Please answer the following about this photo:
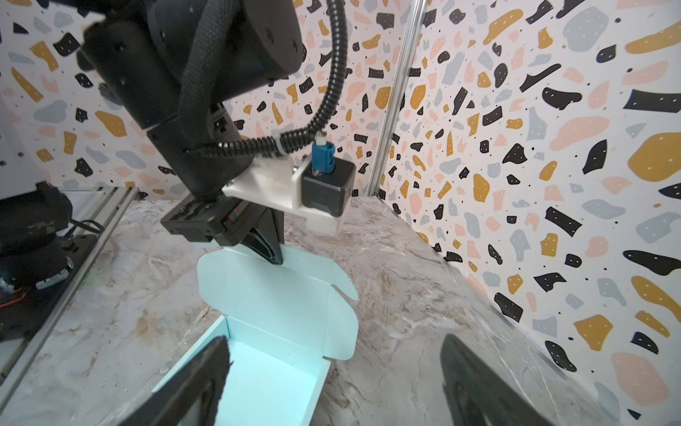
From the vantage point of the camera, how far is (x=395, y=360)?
35.9 centimetres

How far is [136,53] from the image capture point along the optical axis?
136mm

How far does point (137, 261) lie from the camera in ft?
1.405

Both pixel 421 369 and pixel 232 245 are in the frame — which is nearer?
pixel 232 245

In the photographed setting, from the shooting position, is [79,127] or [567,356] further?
[79,127]

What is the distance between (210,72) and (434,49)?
2.345ft

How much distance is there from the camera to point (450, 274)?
0.560 meters

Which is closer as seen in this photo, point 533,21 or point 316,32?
point 533,21

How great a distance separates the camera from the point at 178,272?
424 mm

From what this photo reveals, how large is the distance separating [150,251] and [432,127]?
717mm

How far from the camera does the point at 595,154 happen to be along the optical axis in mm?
381

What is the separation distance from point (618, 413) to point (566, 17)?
1.962 ft

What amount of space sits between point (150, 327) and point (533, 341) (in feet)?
2.148

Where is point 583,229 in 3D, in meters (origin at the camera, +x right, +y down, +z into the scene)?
(0.411, 0.030, 0.394)

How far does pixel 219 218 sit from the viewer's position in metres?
0.166

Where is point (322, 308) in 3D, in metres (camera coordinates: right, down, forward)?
(-0.014, 0.103, 0.267)

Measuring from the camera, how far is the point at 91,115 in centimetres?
54.0

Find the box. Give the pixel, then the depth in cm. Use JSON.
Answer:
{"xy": [272, 387], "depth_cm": 29.9}
